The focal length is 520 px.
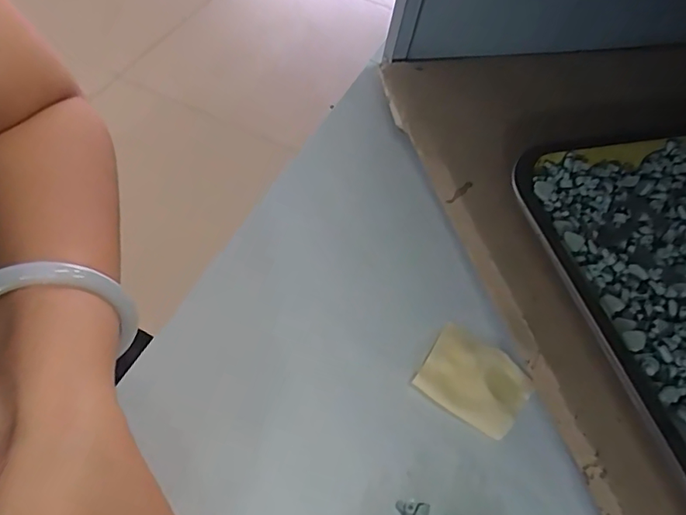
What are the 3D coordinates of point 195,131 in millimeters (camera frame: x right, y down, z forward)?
(-447, -384, 1583)

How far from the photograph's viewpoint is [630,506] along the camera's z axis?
23.1cm

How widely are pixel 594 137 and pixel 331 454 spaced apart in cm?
26.8

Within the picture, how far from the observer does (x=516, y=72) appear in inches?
15.66

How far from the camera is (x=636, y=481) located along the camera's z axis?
9.28 inches

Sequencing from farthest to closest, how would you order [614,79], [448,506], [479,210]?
[614,79] → [479,210] → [448,506]

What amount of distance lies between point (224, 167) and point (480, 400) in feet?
4.78

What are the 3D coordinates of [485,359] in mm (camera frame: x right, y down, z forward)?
(76, 54, 277)

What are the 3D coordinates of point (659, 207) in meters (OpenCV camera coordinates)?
(0.204, -0.032, 0.336)

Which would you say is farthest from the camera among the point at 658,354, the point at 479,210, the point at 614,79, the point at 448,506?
the point at 614,79

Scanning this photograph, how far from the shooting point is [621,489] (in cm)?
23.4

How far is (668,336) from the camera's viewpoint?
0.882ft

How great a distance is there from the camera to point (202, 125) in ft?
5.15

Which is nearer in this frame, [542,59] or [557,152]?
[557,152]

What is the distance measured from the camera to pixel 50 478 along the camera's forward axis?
5.99 inches

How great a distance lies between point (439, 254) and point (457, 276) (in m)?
0.02

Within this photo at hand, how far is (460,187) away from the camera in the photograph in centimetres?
32.8

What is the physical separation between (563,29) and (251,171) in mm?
1277

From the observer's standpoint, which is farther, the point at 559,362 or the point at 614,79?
the point at 614,79

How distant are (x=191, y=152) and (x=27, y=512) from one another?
1.57m

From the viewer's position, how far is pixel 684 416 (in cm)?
25.8

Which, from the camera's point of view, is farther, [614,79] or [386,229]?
[614,79]

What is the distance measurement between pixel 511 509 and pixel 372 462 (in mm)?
67
